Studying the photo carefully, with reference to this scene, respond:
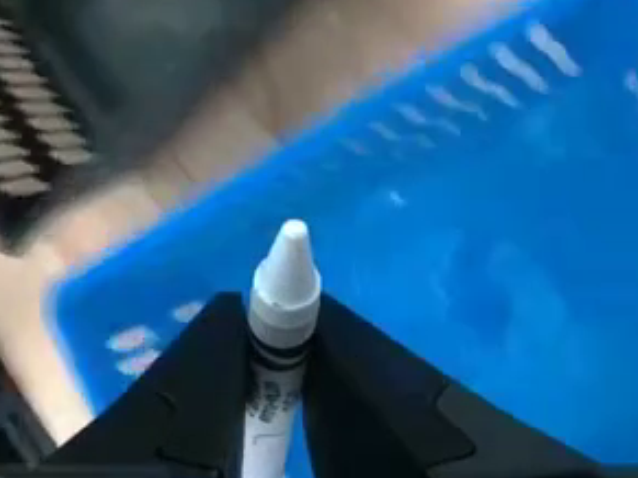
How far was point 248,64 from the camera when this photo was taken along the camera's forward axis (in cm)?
20.3

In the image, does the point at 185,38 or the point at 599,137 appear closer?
the point at 599,137

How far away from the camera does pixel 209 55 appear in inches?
6.94

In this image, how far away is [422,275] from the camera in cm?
19.0

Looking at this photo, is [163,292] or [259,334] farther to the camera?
[163,292]

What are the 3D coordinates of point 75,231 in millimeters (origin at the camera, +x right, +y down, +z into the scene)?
(-85, -2, 241)

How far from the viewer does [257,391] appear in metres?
0.099

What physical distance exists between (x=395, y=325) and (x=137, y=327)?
69mm

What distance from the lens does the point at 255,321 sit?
0.303 ft

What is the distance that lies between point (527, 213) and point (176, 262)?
8.5 centimetres

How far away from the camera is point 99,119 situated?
0.227 m

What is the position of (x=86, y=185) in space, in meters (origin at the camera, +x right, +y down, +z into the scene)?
(-0.061, -0.014, 0.179)

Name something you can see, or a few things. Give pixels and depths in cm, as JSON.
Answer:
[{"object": "silvery grey crayon", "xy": [279, 312], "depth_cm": 9.1}]

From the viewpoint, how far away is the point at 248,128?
206mm

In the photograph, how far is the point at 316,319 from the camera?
0.096 metres

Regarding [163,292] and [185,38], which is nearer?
[163,292]

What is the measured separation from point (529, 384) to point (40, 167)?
0.149 m
